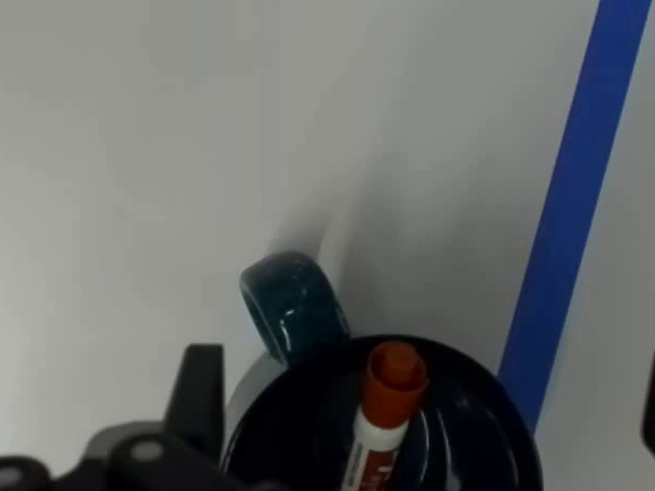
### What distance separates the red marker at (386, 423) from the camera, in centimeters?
about 24.2 centimeters

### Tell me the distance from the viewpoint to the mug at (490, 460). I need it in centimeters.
about 26.5 centimeters

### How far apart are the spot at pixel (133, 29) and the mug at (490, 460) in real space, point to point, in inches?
about 8.6 inches

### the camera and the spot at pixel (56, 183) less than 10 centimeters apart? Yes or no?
no

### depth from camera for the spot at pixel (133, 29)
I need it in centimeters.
about 32.6 centimeters

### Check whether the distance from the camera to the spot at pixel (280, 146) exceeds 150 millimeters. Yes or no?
yes

